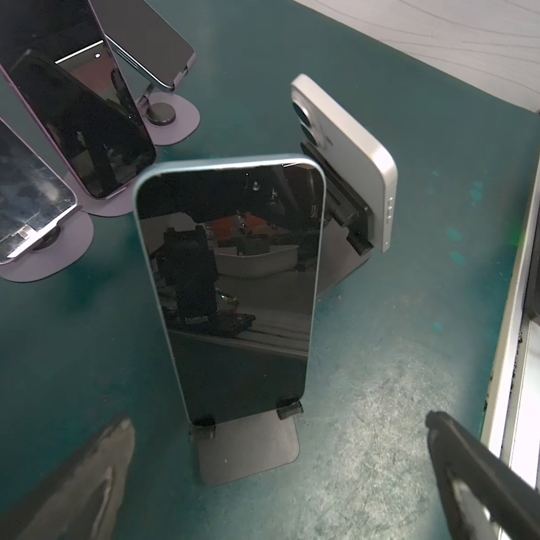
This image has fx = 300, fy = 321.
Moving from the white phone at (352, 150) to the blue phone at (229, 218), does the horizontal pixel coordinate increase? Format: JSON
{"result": "no"}
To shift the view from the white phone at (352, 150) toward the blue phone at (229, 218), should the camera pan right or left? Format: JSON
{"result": "left"}
